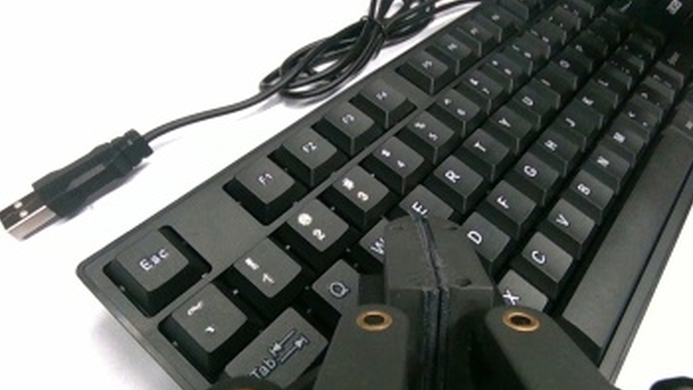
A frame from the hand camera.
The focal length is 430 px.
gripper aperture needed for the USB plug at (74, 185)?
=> 1.3 cm
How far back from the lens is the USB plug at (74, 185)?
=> 13.0 cm
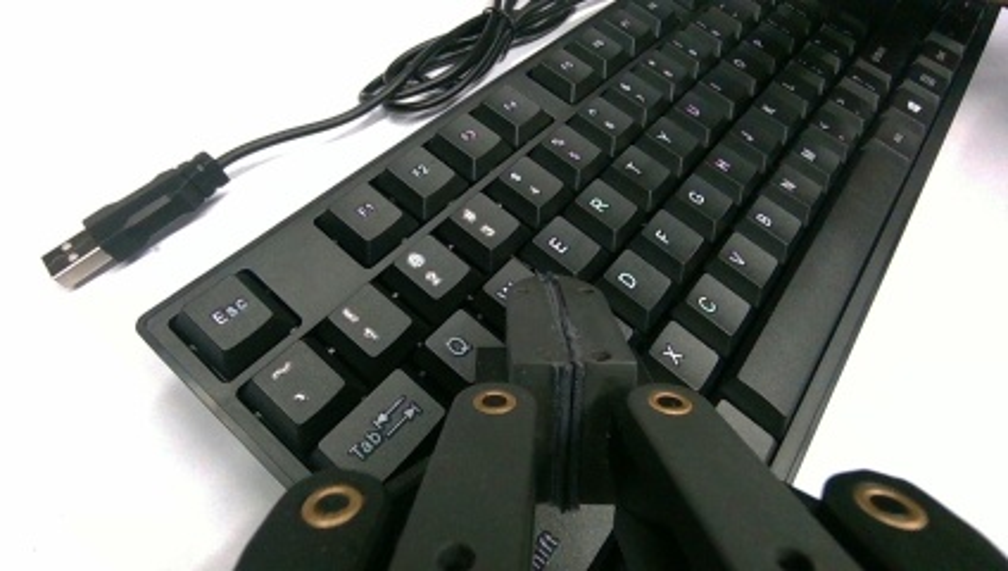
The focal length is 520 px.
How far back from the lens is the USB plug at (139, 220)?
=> 12.8 cm
